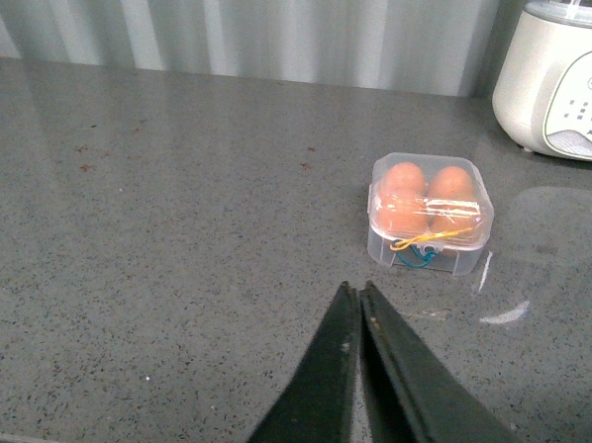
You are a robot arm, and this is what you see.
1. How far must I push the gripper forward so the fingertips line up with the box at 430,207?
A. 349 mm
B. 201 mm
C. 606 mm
B.
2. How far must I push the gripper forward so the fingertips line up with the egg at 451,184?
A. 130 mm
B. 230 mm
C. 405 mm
B.
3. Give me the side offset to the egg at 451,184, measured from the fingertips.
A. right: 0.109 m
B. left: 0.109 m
A.
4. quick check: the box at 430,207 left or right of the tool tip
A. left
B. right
B.
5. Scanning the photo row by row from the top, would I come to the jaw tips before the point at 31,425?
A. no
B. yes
B.
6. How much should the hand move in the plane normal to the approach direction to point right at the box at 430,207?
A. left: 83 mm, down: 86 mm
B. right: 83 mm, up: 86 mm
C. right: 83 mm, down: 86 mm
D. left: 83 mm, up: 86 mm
C.
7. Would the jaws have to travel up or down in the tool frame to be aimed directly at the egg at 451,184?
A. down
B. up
A.
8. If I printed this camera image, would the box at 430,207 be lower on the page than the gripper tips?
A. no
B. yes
A.
